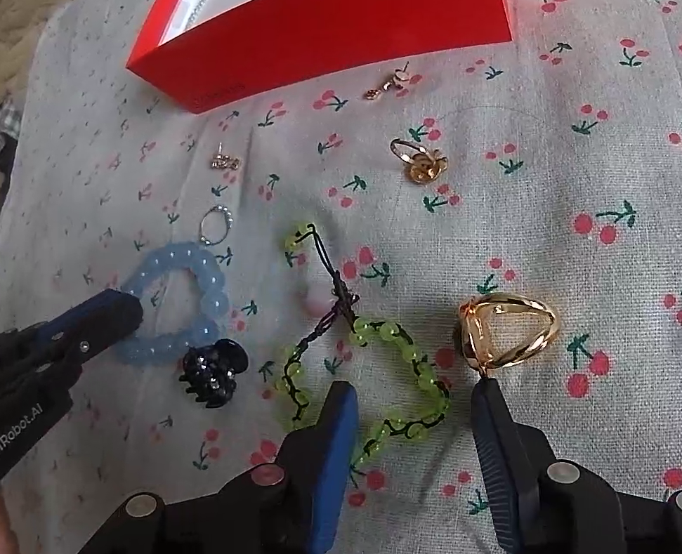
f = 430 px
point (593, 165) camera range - 0.113 meters
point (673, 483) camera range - 0.076 meters
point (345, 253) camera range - 0.150 meters
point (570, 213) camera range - 0.114 meters
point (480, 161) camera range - 0.135 meters
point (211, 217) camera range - 0.192 meters
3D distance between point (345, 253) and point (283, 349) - 0.041 meters
